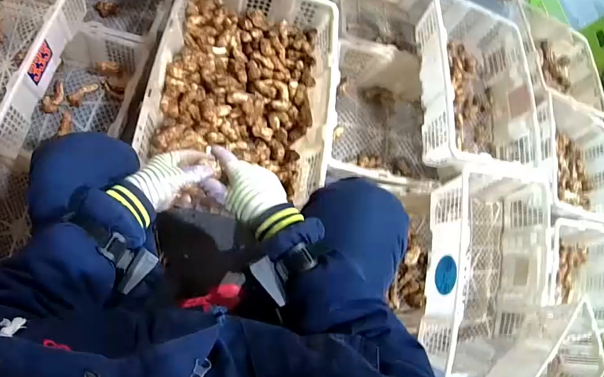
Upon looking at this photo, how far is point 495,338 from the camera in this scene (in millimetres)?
963

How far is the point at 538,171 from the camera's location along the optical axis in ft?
3.011

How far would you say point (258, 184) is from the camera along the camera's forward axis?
1.777ft

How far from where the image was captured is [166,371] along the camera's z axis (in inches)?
8.61

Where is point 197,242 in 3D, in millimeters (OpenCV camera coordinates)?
(-248, 135, 913)

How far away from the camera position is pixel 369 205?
557 millimetres

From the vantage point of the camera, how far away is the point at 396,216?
0.588 m

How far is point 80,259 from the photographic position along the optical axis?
37.8 cm

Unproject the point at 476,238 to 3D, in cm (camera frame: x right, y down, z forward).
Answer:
(49.2, 15.1, 99.5)

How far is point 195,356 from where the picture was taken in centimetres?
24.2

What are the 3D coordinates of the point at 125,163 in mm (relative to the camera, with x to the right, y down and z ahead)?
(-271, -35, 550)

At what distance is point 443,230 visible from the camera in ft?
2.925
